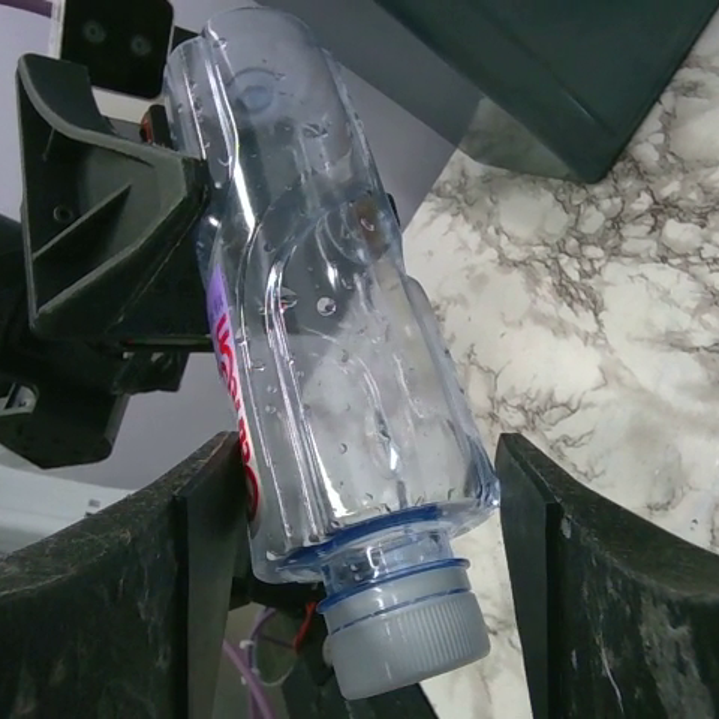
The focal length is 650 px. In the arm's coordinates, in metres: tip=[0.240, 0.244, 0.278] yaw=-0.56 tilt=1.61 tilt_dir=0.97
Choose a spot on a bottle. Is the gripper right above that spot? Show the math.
Bottle: at (370, 478)
Going straight down, the gripper lands at: (370, 443)
Offset right in the image ≈ 0.013 m
Offset up in the image ≈ -0.021 m
Image right, in the arm's axes = (cos(yaw), sin(yaw)) = (cos(-0.56), sin(-0.56)) = (0.847, -0.531)
Image up, in the arm's axes = (-sin(yaw), cos(yaw)) = (0.531, 0.847)
Move = offset right × image right + offset up × image up = 0.013 × (0.847, -0.531) + (-0.021) × (0.531, 0.847) = (0.000, -0.025) m
New position = tip + move = (0.240, 0.244) + (0.000, -0.025) = (0.240, 0.219) m
Length of the move = √(0.000² + (-0.025)²) = 0.025 m
Lined up (within 0.02 m)? 0.025 ≥ 0.02, so no
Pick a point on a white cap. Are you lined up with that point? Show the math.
White cap: at (406, 625)
Going straight down, the gripper lands at: (370, 443)
Offset right in the image ≈ 0.009 m
Offset up in the image ≈ -0.044 m
Image right, in the arm's axes = (cos(yaw), sin(yaw)) = (cos(-0.56), sin(-0.56)) = (0.847, -0.531)
Image up, in the arm's axes = (-sin(yaw), cos(yaw)) = (0.531, 0.847)
Move = offset right × image right + offset up × image up = 0.009 × (0.847, -0.531) + (-0.044) × (0.531, 0.847) = (-0.016, -0.042) m
New position = tip + move = (0.240, 0.244) + (-0.016, -0.042) = (0.224, 0.202) m
Length of the move = √((-0.016)² + (-0.042)²) = 0.045 m
Lined up (within 0.02 m)? 0.045 ≥ 0.02, so no
